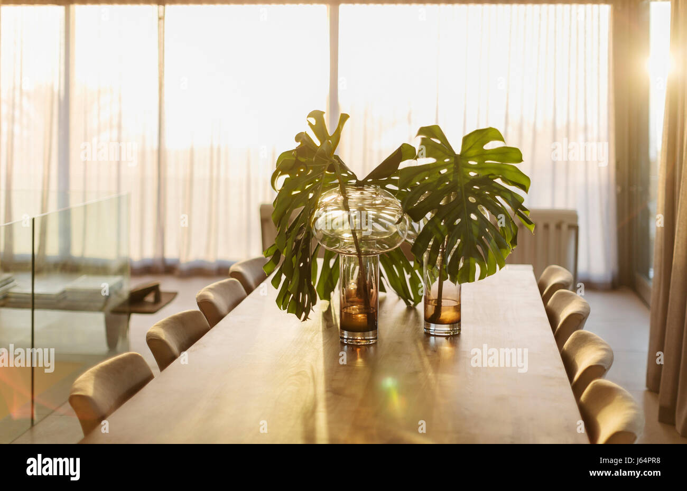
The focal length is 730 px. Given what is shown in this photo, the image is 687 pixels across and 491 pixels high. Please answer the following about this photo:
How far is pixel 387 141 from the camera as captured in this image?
6.20m

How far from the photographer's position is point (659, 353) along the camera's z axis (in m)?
3.65

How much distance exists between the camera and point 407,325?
2330 millimetres

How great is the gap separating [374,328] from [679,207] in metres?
1.87

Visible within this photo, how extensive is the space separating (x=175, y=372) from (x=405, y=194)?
2.76ft

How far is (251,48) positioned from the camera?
6.27 metres

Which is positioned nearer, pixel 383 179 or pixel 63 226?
pixel 383 179

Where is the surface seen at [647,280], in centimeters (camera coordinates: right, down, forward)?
(233, 27, 560)

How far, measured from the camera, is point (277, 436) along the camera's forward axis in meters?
1.49

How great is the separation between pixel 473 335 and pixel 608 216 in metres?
4.18

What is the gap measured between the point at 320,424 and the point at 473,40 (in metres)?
5.03

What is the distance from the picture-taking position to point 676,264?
3.29 metres

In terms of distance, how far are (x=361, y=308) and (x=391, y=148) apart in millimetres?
4249

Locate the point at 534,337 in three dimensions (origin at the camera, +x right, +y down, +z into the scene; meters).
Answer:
(0.57, 0.28, 2.20)

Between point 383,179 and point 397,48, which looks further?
point 397,48

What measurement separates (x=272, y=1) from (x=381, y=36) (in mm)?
974

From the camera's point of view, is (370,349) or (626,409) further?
(370,349)

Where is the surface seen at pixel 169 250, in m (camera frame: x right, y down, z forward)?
(-1.54, 0.05, 6.50)

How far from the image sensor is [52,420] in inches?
130

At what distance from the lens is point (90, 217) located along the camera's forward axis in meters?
3.77

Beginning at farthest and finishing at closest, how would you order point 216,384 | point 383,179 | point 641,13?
point 641,13 → point 383,179 → point 216,384
